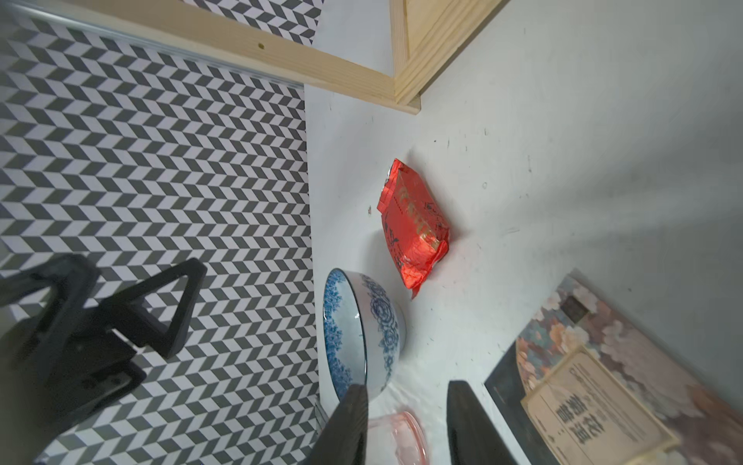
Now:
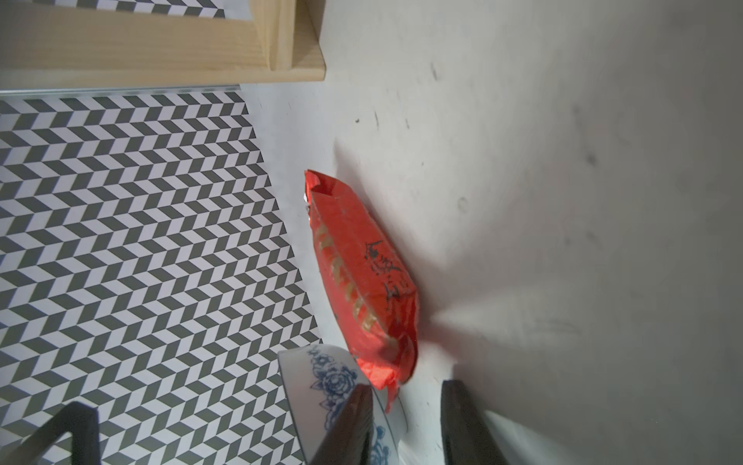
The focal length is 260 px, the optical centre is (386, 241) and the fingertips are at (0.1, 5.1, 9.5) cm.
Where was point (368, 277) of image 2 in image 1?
[427, 215]
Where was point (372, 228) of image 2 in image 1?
[429, 196]
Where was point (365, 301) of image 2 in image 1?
[426, 223]
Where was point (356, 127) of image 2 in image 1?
[433, 144]
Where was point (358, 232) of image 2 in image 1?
[422, 196]
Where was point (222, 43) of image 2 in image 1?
[379, 84]
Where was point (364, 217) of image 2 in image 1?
[425, 191]
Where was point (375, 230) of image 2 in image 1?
[430, 198]
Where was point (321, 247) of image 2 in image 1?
[402, 197]
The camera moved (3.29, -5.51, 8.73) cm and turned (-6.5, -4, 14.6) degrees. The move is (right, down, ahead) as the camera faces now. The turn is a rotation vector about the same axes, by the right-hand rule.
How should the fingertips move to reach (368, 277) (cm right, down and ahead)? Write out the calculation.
Match in image 1: (427, 215)
Lens distortion: small
Corrected for the turn = (427, 215) rotated by (6.5, 4, -14.6) degrees = (435, 172)
Disparity in y = 172 - 277 = -105 px
Pixels from centre = 172 - 241 = -69 px
Depth = (focal length * move down - pixels from centre * move ahead) / disparity = (260 * (-5.51) - (-69) * 8.73) / (-105) = (-1432.6 - (-602.37)) / (-105) = -830.23 / (-105) = 7.9 cm
Right of the camera = (x - centre x) * depth / focal length = (368 - 386) * 7.9 / 260 = -0.5 cm
Down from the camera = (y - centre y) * depth / focal length = (277 - 241) * 7.9 / 260 = 1.1 cm
Offset = (right, down, depth) - fingertips = (-0.5, 1.1, 7.9) - (0.1, 5.1, 9.5) = (-0.6, -4.0, -1.6) cm
If I closed now, would that point be between the fingertips? no
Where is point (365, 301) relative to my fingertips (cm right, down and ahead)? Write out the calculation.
Match in image 1: (426, 223)
Lens distortion: small
Corrected for the turn = (426, 223) rotated by (6.5, 4, -14.6) degrees = (436, 181)
Disparity in y = 181 - 301 = -120 px
Pixels from centre = 181 - 241 = -60 px
Depth = (focal length * move down - pixels from centre * move ahead) / disparity = (260 * (-5.51) - (-60) * 8.73) / (-120) = (-1432.6 - (-523.8)) / (-120) = -908.8 / (-120) = 7.6 cm
Right of the camera = (x - centre x) * depth / focal length = (365 - 386) * 7.6 / 260 = -0.6 cm
Down from the camera = (y - centre y) * depth / focal length = (301 - 241) * 7.6 / 260 = 1.8 cm
Offset = (right, down, depth) - fingertips = (-0.6, 1.8, 7.6) - (0.1, 5.1, 9.5) = (-0.7, -3.3, -1.9) cm
If I closed now, would that point be between the fingertips? no
